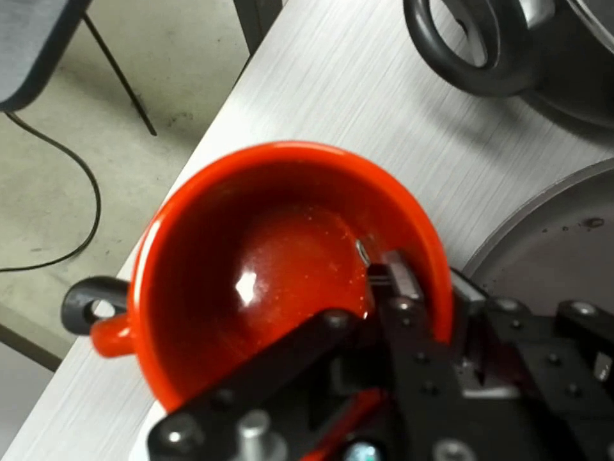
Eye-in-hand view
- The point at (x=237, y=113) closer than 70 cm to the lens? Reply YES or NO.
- YES.
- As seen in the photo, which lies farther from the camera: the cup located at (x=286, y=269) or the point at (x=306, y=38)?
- The point at (x=306, y=38).
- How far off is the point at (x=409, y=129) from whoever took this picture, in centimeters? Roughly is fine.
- 31 cm.
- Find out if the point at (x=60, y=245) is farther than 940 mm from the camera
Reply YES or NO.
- YES.
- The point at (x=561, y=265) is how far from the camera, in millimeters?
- 319 mm.
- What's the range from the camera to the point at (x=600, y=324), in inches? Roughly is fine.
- 5 in.
